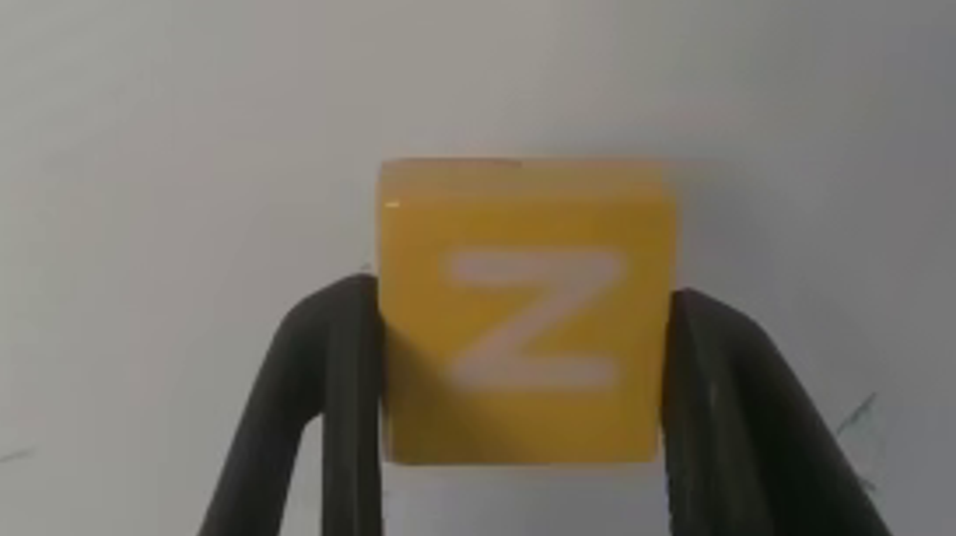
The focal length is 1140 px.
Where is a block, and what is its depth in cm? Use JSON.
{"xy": [527, 243], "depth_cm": 11.7}
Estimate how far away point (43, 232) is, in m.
0.17
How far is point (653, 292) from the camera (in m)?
0.12
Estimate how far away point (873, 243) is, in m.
0.17
